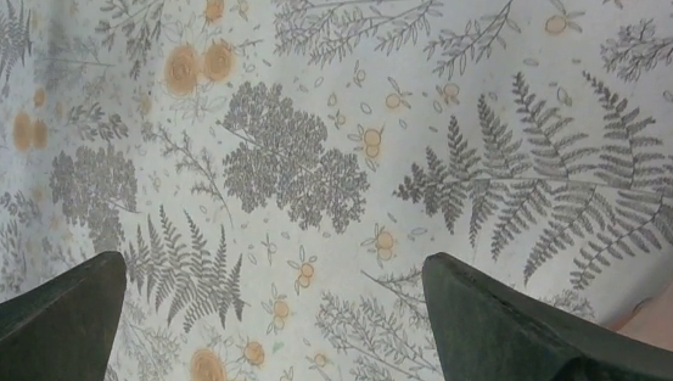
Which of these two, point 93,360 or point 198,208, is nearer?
point 93,360

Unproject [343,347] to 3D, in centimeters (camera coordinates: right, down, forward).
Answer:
(0.4, 9.8, 32.8)

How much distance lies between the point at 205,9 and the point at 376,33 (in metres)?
0.149

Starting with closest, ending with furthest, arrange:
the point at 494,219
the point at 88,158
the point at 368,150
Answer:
the point at 494,219 < the point at 368,150 < the point at 88,158

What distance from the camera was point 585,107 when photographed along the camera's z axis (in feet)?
0.825

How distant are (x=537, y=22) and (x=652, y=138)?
0.240 ft

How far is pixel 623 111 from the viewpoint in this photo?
0.244 m

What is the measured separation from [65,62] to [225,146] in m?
0.244

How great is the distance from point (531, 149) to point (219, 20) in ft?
0.768

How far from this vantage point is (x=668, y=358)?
0.081 m

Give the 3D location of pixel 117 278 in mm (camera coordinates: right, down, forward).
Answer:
(-61, 24, 139)

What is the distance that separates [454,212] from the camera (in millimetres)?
287

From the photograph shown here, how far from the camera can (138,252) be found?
0.441 metres

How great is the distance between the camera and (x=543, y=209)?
10.36 inches

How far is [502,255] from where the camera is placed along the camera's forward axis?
27.4 centimetres

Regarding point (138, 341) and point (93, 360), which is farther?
point (138, 341)

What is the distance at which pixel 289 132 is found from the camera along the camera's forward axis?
34.5 cm

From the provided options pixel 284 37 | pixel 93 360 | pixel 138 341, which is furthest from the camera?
pixel 138 341

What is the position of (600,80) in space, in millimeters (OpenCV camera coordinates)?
(116, -49, 248)

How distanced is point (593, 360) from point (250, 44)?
32.5cm

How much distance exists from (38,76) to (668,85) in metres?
0.546

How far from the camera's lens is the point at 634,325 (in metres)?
0.220

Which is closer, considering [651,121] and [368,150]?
[651,121]
